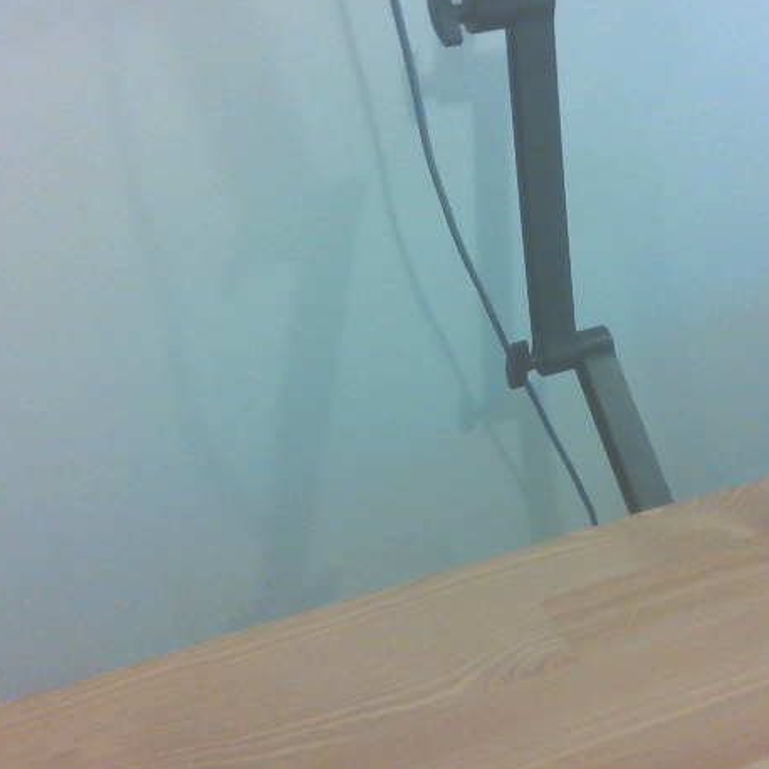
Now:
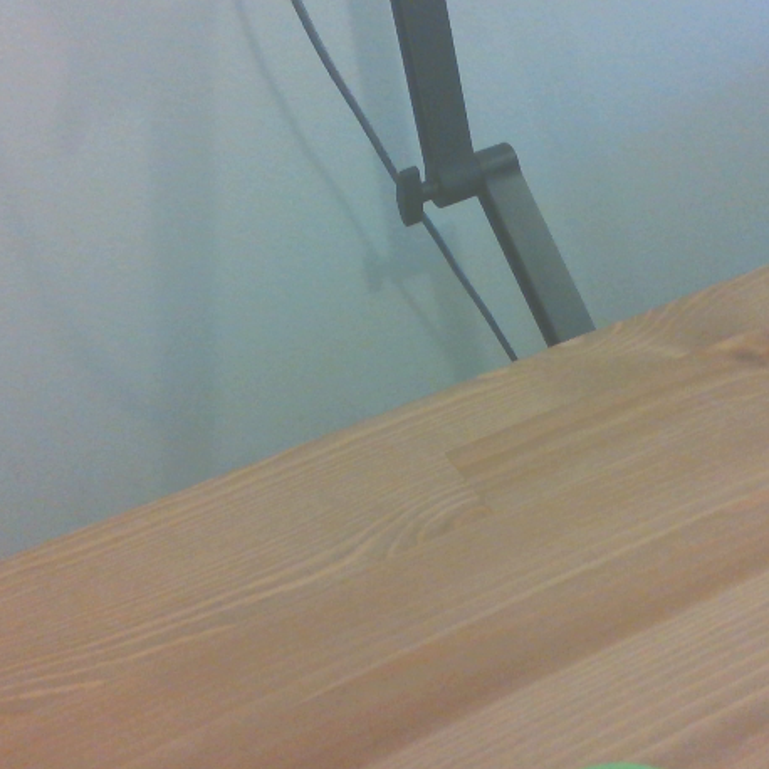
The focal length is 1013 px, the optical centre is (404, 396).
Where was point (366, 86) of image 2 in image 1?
[481, 258]
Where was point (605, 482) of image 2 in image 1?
[678, 644]
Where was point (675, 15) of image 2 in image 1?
[758, 215]
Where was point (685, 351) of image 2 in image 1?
[753, 532]
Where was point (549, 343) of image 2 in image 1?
[630, 505]
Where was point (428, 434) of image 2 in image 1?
[526, 582]
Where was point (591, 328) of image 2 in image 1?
[670, 498]
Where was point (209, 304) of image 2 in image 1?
[321, 432]
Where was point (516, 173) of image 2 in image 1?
[611, 354]
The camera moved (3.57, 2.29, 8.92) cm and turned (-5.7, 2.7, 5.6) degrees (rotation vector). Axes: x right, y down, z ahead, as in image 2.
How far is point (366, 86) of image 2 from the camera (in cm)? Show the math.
Match in image 1: (481, 258)
Lens distortion: small
Without the rotation = (481, 258) rotated by (5.7, -2.7, -5.6) degrees = (415, 149)
Parallax in y = 149 - 86 = 63 px
Pixels from centre = 149 - 396 = -247 px
Depth = (focal length * move down - pixels from centre * move ahead) / parallax = (1013 * 2.29 - (-247) * 8.92) / 63 = (2319.77 - (-2203.24)) / 63 = 4523.01 / 63 = 71.8 cm
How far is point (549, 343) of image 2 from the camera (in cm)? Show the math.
Match in image 1: (630, 505)
Lens distortion: small
Without the rotation = (630, 505) rotated by (5.7, -2.7, -5.6) degrees = (584, 383)
Parallax in y = 383 - 343 = 40 px
Pixels from centre = 383 - 396 = -13 px
Depth = (focal length * move down - pixels from centre * move ahead) / parallax = (1013 * 2.29 - (-13) * 8.92) / 40 = (2319.77 - (-115.96)) / 40 = 2435.73 / 40 = 60.9 cm
